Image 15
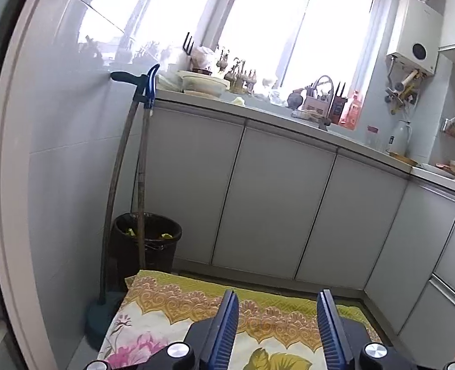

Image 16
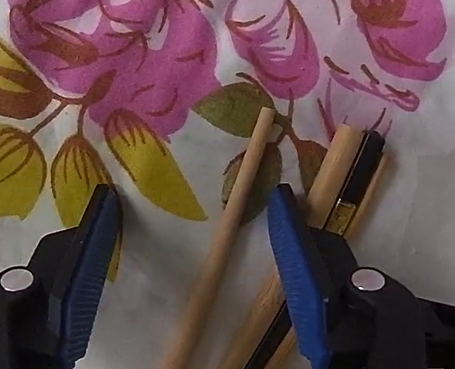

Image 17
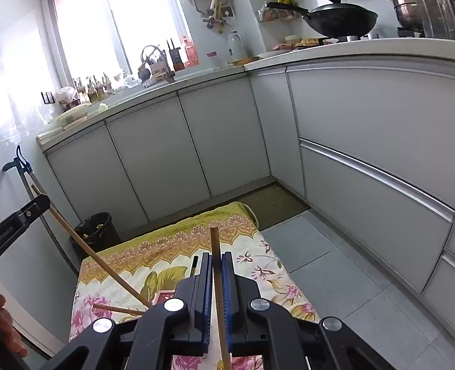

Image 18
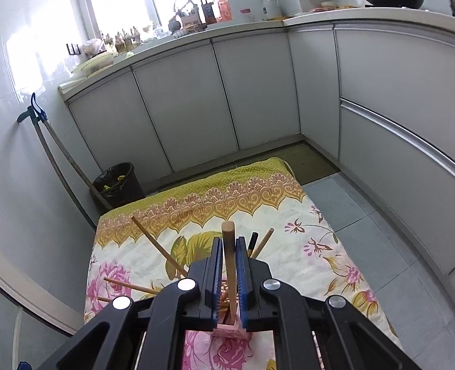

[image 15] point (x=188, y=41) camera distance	129.3 cm.
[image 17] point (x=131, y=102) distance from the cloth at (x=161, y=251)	77.2 cm.
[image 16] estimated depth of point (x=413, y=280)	14.0 cm.
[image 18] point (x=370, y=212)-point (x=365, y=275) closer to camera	Point (x=365, y=275).
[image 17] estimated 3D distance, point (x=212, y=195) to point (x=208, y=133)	37.4 cm.
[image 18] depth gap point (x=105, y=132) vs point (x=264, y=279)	85.5 cm.
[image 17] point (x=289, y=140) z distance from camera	105.3 cm.
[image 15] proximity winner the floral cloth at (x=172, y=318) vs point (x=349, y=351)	Point (x=349, y=351).
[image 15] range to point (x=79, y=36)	43.7 cm.
